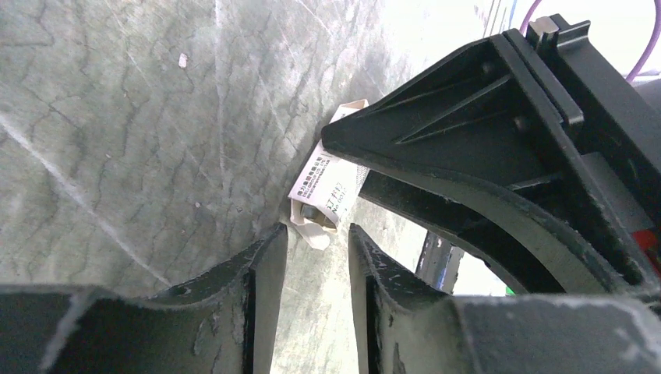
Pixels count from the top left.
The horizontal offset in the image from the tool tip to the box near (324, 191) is 0.4 cm to the right.
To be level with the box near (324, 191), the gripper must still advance 1.3 cm.
